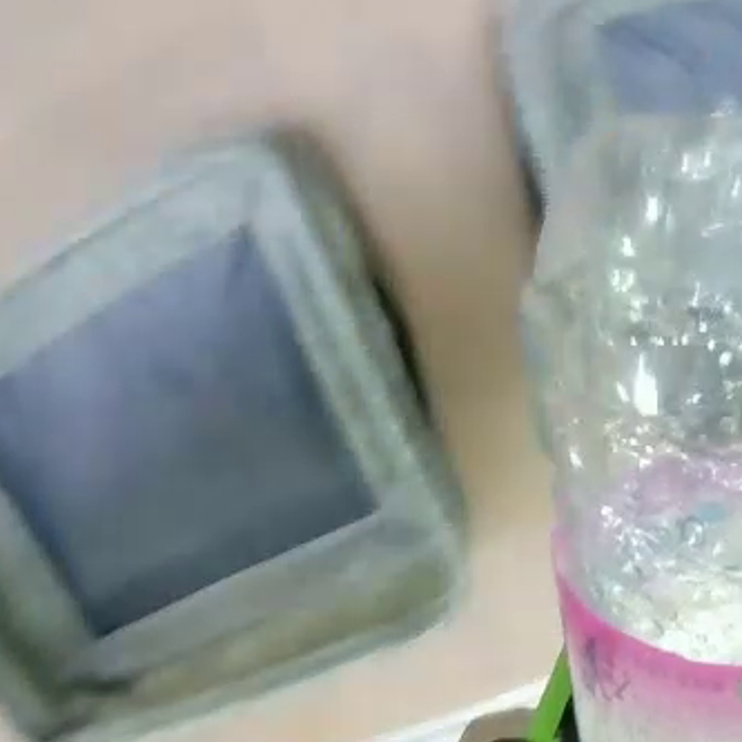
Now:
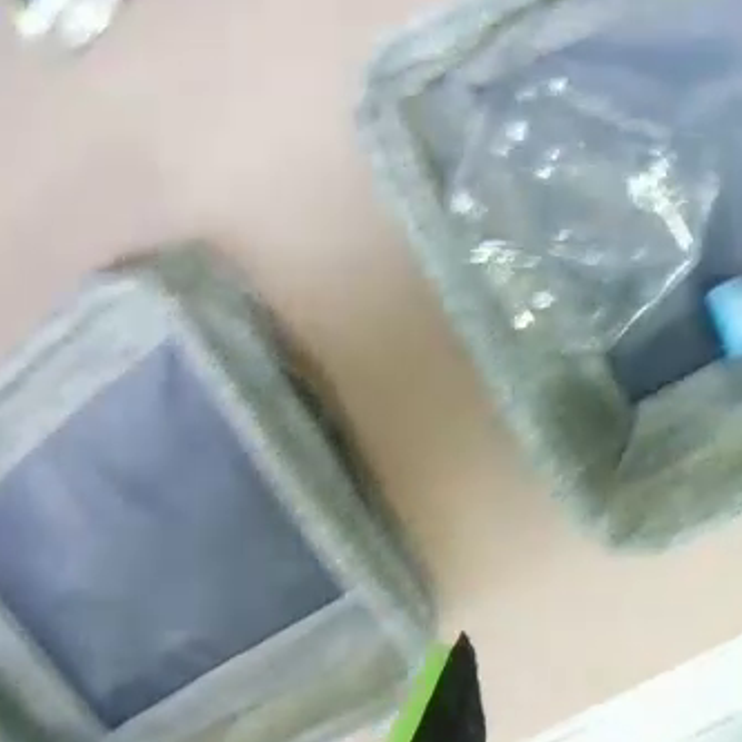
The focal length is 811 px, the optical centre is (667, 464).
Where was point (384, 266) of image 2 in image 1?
[474, 181]
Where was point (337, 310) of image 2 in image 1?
[419, 219]
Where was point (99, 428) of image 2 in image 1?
[146, 311]
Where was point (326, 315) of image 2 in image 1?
[407, 222]
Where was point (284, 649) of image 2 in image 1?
[304, 562]
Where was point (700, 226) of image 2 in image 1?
out of view
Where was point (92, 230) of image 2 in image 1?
[175, 106]
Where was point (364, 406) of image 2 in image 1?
[430, 319]
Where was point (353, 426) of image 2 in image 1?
[415, 338]
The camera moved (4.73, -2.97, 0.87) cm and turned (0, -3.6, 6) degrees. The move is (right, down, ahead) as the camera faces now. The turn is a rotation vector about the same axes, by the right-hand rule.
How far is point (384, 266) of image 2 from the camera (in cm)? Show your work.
Match in image 1: (474, 181)
Lens distortion: too large to triangulate
Estimated depth ~ 33.2 cm
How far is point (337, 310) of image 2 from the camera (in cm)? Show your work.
Match in image 1: (419, 219)
Lens distortion: too large to triangulate
Estimated depth ~ 33.5 cm
